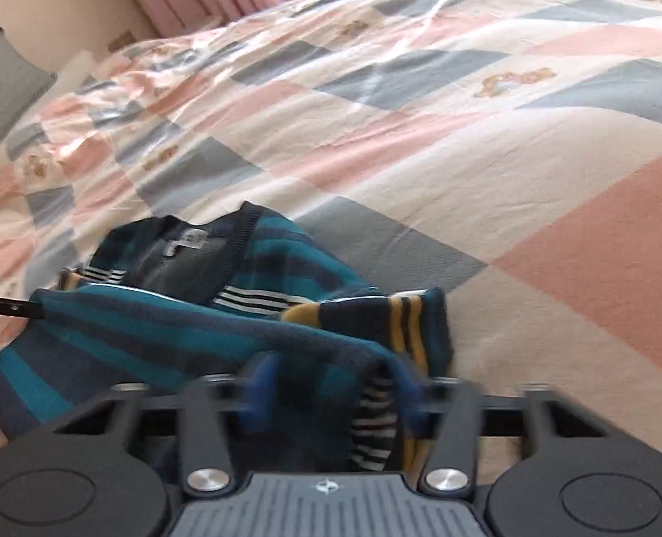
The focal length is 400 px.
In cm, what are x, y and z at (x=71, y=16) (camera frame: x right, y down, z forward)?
(-114.5, -112.2, 124.6)

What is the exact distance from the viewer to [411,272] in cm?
21.0

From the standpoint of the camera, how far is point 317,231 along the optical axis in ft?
0.889

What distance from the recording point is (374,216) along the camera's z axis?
0.823 ft

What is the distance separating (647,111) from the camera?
0.554ft

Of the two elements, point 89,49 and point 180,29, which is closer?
point 89,49

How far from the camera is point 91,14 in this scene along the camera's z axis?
133.2 centimetres

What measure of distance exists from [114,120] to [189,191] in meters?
0.560

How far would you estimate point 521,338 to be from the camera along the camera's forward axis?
0.161 m

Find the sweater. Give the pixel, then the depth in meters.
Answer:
[223, 257], 0.298 meters

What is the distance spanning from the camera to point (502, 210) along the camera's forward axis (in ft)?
0.646

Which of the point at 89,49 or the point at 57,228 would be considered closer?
the point at 57,228

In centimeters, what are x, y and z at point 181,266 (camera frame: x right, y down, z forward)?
(-12.3, -0.2, 31.7)

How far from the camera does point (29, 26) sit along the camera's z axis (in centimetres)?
108.1

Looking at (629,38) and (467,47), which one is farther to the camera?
(467,47)

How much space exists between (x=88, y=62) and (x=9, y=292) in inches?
48.19

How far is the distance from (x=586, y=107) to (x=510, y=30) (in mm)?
253

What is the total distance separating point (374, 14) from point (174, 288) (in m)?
0.556
